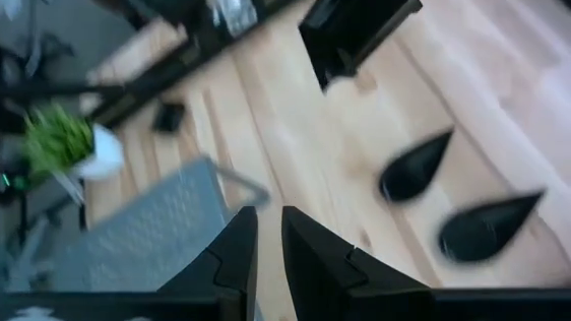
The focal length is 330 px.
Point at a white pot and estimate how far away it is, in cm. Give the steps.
Pixel: (105, 163)
Edge pixels: (91, 179), (113, 133)
Span in the image = √((113 - 91)² + (179 - 133)²) = 51 px
Actual span ≈ 9.0 cm
Distance = focal length × actual span / span in the image = 330 × 9.0 / 51 = 58.2 cm
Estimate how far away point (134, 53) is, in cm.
69.0
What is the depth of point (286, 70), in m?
0.483
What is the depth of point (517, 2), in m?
0.352
